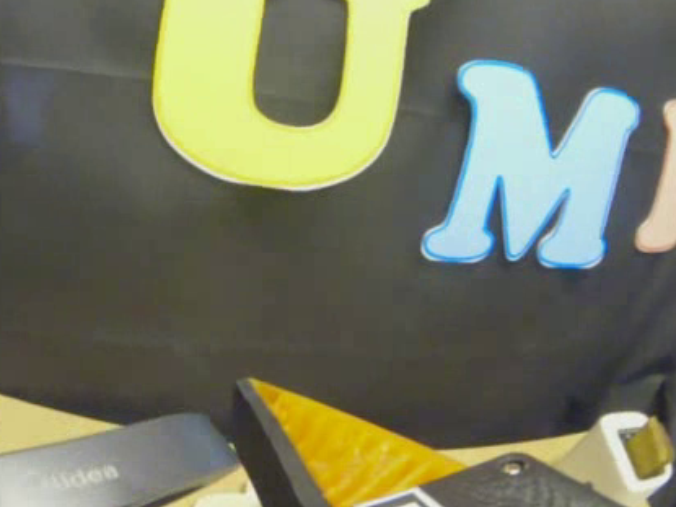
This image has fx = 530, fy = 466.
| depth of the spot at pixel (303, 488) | 102mm |
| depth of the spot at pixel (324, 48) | 579mm |
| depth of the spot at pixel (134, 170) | 582mm |
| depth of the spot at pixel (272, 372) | 761mm |
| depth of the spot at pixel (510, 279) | 796mm |
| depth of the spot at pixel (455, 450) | 941mm |
